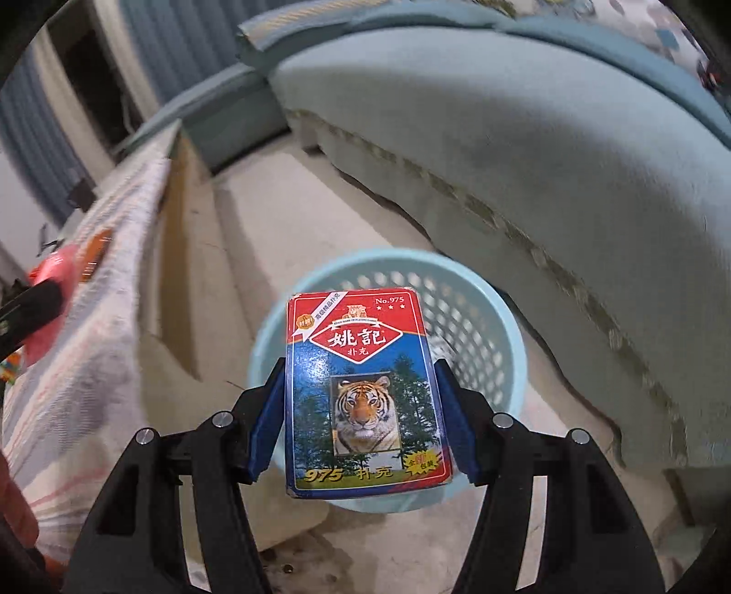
What is the Euclidean distance between the spot at <224, 125> and the basket at pixel <479, 320> (centimeters)? Round it. Just the number.
Answer: 131
What is the Euclidean distance between the spot at <292, 144> and the spot at <215, 288> (centimeters)? Round it. Just the number.
Answer: 96
What is the Euclidean distance between the spot at <597, 293> and the spot at <238, 286> (centimeters)? Round it. Just the number.
Answer: 77
What is the Euclidean distance between the spot at <595, 280> and the spot at <406, 113> (centimeters)? Round it. Just the number.
Answer: 39
At what distance from the camera does the basket at pixel <479, 320> appear (centimeters)? Round it. Just the number.
Answer: 29
